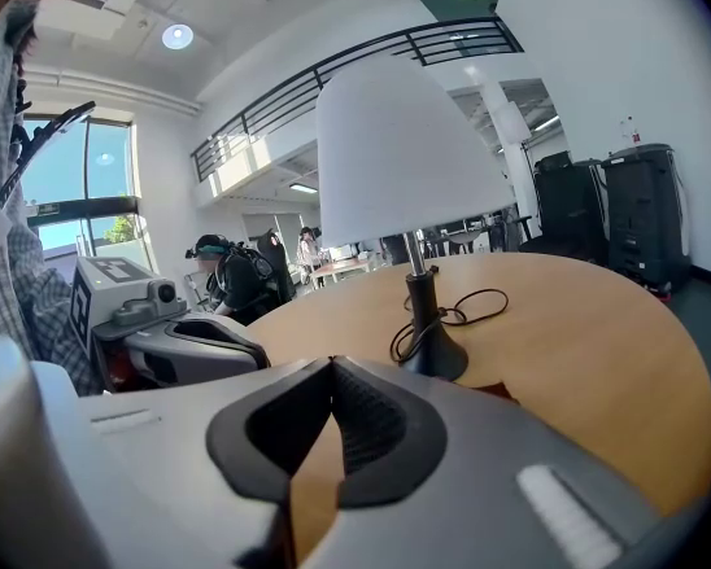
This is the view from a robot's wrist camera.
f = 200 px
Please verify whether the lens is less than 2 m from the surface at [296, 153]. Write 1 for yes and 0 for no.
Answer: 0
Depth of the surface at [183, 167] from the viewer? Reply in plain English.
Answer: The estimated depth of the surface at [183, 167] from the camera is 2.577 m.
Depth to the surface at [385, 302], please. Reply in plain English.
Answer: Judging by eye, the surface at [385, 302] is 0.518 m from the camera.
If I drew a straight line from the surface at [385, 302] to the surface at [296, 153], how long would it be? Reply in plain English.
Answer: The surface at [296, 153] lies at a distance from the surface at [385, 302] of about 2.908 m.
How far does the surface at [436, 327] lie from the point of view of this shot? Reply in plain English.
Answer: Judging by eye, the surface at [436, 327] is 0.253 m from the camera.
Is the surface at [385, 296] or the surface at [419, 192] the nearer one? Reply in plain English.
Answer: In the comparison between the surface at [385, 296] and the surface at [419, 192], the closer to the camera is the surface at [419, 192].
